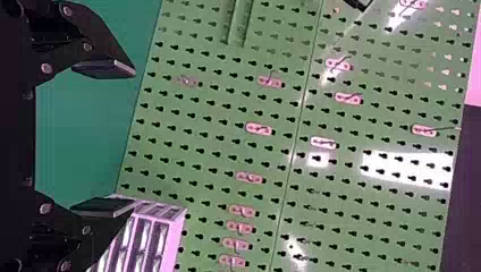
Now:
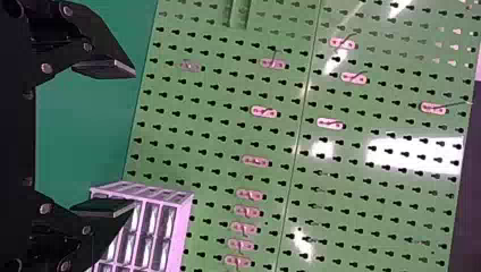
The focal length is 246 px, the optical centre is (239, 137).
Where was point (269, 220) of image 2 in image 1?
[261, 237]
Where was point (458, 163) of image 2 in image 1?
[448, 186]
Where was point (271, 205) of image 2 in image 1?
[264, 222]
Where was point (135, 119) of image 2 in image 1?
[131, 132]
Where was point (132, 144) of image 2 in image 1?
[126, 157]
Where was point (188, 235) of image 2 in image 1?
[180, 250]
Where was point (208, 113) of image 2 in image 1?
[203, 129]
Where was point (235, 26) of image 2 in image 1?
[233, 44]
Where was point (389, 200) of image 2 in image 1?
[380, 220]
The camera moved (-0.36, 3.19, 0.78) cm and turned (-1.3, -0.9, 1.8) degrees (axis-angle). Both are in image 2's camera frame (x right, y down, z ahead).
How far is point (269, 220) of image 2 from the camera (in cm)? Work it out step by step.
Same point in image 1: (261, 237)
Lens distortion: small
Without the rotation = (261, 237) rotated by (1.3, 0.9, -1.8) degrees = (268, 230)
Parallax in y = 230 − 220 = 10 px
Pixels from centre = 230 − 137 = 93 px
Depth = (focal length × move down − pixels from centre × move ahead) / parallax = (246 × 3.19 − 93 × 0.78) / 10 = (784.74 − 72.54) / 10 = 712.2 / 10 = 71.2 cm
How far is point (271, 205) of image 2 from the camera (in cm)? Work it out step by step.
Same point in image 1: (264, 222)
Lens distortion: small
Without the rotation = (264, 222) rotated by (1.3, 0.9, -1.8) degrees = (270, 215)
Parallax in y = 215 − 205 = 10 px
Pixels from centre = 215 − 137 = 78 px
Depth = (focal length × move down − pixels from centre × move ahead) / parallax = (246 × 3.19 − 78 × 0.78) / 10 = (784.74 − 60.84) / 10 = 723.9 / 10 = 72.4 cm
